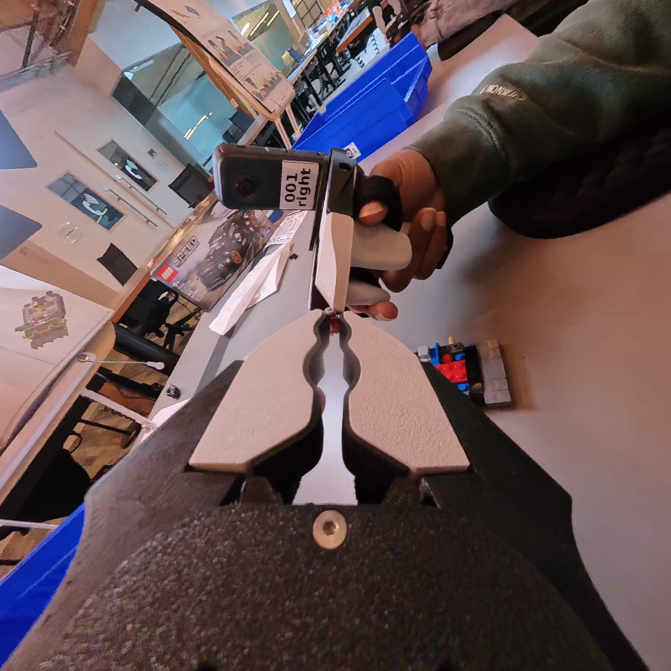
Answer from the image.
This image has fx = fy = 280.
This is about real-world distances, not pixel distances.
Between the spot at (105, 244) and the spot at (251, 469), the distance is 5534 millimetres.
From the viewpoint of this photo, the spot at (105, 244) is 4192 millimetres away.
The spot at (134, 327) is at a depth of 1756 millimetres.
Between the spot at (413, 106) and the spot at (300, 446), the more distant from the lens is the spot at (413, 106).
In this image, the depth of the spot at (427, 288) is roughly 279 millimetres.
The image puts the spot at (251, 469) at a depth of 62 millimetres.
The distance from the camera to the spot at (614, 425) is 146 millimetres.
